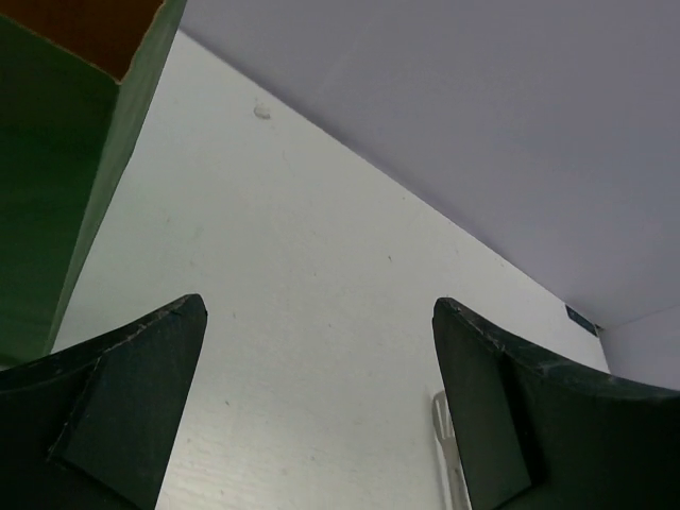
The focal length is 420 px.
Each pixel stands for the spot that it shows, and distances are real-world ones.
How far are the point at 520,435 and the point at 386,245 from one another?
0.516 m

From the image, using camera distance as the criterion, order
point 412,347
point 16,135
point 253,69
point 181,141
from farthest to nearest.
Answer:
point 253,69 → point 412,347 → point 181,141 → point 16,135

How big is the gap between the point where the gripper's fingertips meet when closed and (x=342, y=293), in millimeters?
350

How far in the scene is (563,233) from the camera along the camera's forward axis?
741mm

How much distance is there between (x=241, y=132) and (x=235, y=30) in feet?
0.501

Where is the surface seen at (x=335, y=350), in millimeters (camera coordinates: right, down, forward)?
(3, 98, 451)

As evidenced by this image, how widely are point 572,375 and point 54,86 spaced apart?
0.446 ft

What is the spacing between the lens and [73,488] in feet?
0.256

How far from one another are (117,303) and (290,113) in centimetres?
38.4

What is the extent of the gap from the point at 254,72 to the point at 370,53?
0.555 feet

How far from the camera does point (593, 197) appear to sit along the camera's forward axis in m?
0.674

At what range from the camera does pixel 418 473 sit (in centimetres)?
43.8

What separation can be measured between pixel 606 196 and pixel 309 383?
578mm

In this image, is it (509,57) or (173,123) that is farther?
(509,57)

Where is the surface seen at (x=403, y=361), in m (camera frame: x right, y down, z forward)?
(0.086, 0.124, 0.504)

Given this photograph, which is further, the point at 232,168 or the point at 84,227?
the point at 232,168

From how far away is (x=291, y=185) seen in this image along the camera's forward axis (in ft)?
1.755

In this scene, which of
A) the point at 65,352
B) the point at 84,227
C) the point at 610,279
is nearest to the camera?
the point at 65,352

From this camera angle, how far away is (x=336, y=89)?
602 mm

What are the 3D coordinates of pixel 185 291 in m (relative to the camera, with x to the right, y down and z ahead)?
(-0.134, 0.030, 0.381)

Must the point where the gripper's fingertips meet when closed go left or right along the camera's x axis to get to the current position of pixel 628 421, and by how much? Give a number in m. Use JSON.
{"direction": "right", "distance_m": 0.042}

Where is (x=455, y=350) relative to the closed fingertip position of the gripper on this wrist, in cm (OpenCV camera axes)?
(4.2, 1.0, -2.6)

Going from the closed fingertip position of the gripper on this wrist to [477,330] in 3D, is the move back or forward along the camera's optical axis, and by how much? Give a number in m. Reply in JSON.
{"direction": "back", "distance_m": 0.042}

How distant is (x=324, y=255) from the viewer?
1.675 feet

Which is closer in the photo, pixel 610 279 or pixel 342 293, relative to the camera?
pixel 342 293

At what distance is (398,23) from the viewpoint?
523 mm

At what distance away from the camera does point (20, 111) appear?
0.111 metres
